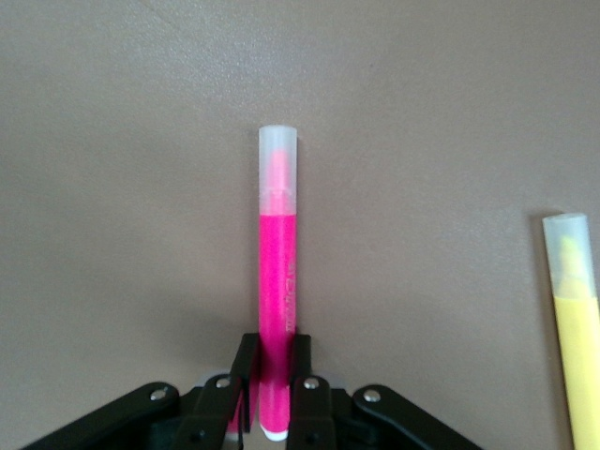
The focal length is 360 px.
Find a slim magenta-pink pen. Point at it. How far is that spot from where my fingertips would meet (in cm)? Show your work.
Where the fingertips would meet: pixel (278, 358), depth ~ 16.4 cm
Slim magenta-pink pen: pixel (278, 282), depth ~ 14.4 cm
Forward = object depth - fingertip depth = 14.4 - 16.4 = -2.0 cm
Right of the fingertips ~ 0.2 cm
Down from the fingertips ~ -3.7 cm
Distance = sqrt(forward**2 + right**2 + down**2) = sqrt((-2.0)**2 + 0.2**2 + (-3.7)**2) = 4.2 cm
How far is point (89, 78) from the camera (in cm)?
15.3
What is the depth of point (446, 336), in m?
0.164
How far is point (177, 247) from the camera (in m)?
0.159
